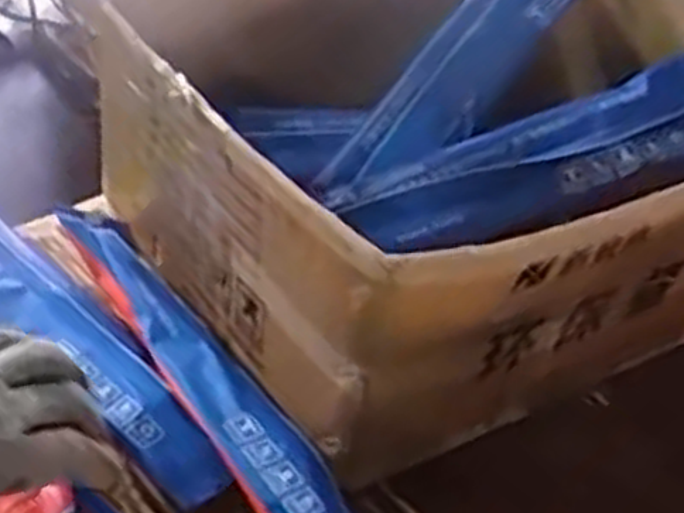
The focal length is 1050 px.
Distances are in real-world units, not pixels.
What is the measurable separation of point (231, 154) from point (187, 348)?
104 millimetres

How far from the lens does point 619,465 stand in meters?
0.564

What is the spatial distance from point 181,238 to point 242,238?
0.081 meters

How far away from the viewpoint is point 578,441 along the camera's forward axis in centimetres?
56.1

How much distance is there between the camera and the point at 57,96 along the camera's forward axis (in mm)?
1896

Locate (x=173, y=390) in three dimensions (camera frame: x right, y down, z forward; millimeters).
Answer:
(-81, 65, 498)

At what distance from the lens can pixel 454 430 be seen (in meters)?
0.508

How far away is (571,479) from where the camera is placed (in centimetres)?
54.7

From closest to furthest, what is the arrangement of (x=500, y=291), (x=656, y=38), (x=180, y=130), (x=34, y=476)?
1. (x=34, y=476)
2. (x=500, y=291)
3. (x=180, y=130)
4. (x=656, y=38)

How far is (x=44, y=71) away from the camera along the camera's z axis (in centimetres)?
197.1

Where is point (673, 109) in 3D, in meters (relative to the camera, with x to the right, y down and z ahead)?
(0.176, -0.079, 0.593)

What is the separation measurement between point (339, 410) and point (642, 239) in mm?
151

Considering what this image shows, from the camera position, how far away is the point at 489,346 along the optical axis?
0.473 m

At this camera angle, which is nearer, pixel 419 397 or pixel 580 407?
pixel 419 397

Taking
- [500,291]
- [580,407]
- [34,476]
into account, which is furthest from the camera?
[580,407]

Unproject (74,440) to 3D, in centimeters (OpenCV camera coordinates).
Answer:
(-11.2, 7.7, 42.8)

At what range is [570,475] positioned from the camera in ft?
1.799

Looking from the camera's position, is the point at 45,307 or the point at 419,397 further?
the point at 45,307

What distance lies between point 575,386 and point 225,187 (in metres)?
0.214

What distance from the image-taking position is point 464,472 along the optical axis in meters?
0.522

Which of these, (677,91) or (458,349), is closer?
(458,349)

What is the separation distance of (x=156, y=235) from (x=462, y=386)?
20.2 centimetres

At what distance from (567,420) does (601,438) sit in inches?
0.86
